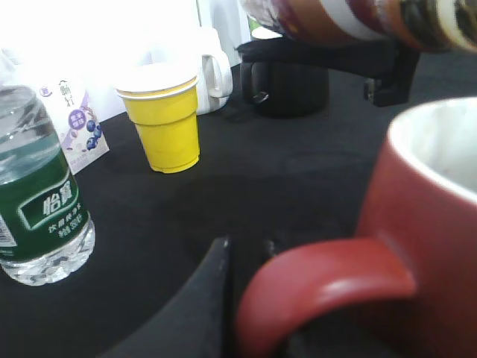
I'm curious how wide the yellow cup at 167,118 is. Around 5.8 cm
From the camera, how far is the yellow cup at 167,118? Around 30.3 cm
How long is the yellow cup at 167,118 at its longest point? Around 10.5 cm
